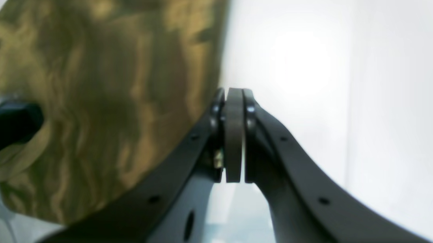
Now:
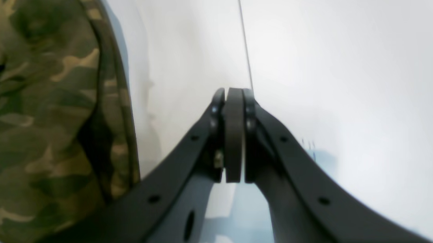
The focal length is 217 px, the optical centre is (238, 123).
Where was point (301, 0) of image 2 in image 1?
[419, 76]
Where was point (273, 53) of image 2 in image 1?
[382, 120]
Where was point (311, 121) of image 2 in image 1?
[408, 193]
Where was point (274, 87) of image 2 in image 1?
[376, 152]
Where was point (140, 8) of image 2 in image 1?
[253, 49]
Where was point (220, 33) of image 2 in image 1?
[330, 89]
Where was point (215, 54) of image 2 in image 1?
[321, 108]
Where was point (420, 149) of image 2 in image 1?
out of view
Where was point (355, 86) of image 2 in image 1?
out of view
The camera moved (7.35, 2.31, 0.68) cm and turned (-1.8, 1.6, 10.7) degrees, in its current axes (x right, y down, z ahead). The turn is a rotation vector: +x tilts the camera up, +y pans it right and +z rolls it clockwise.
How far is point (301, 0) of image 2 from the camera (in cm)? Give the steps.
Same point in image 1: (419, 76)
Lens distortion: small
Without the rotation = (419, 76) rotated by (1.8, -1.6, -10.7) degrees = (398, 38)
Shift in x = 398 − 301 = 97 px
Pixels from centre = 398 − 238 = 160 px
Depth = (focal length × move right − pixels from centre × move ahead) / shift = (217 × 7.35 − 160 × 0.68) / 97 = (1594.95 − 108.8) / 97 = 1486.15 / 97 = 15.3 cm
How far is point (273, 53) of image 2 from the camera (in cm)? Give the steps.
Same point in image 1: (382, 120)
Lens distortion: small
Without the rotation = (382, 120) rotated by (1.8, -1.6, -10.7) degrees = (370, 88)
Shift in x = 370 − 273 = 97 px
Pixels from centre = 370 − 238 = 132 px
Depth = (focal length × move right − pixels from centre × move ahead) / shift = (217 × 7.35 − 132 × 0.68) / 97 = (1594.95 − 89.76) / 97 = 1505.19 / 97 = 15.5 cm
